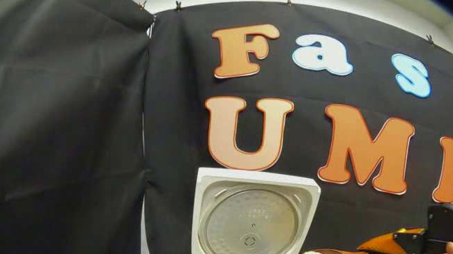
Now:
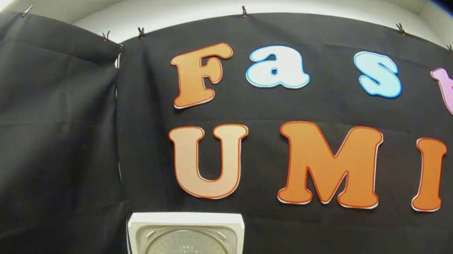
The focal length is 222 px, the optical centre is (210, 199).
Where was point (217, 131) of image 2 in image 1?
[260, 104]
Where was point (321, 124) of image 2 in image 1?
[362, 110]
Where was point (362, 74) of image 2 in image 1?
[398, 73]
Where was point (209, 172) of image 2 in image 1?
[247, 144]
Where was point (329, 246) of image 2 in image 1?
[360, 228]
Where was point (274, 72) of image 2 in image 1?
[319, 57]
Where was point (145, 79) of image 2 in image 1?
[180, 49]
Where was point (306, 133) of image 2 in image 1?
[349, 117]
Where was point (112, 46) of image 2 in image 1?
[147, 15]
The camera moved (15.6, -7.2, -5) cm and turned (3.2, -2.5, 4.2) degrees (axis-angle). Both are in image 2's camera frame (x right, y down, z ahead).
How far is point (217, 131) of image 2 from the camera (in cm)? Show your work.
Same point in image 1: (260, 104)
Lens distortion: too large to triangulate
Depth by eye: about 76.7 cm
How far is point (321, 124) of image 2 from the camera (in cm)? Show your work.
Same point in image 1: (362, 110)
Lens distortion: too large to triangulate
Depth by eye: about 61.2 cm
